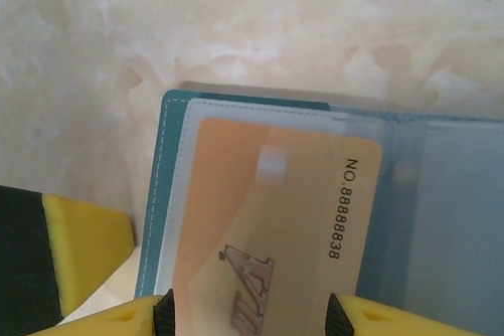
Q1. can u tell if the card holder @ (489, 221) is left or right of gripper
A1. right

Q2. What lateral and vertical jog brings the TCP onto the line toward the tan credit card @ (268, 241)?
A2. right 0.5 cm, up 0.8 cm

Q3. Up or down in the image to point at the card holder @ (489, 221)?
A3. up

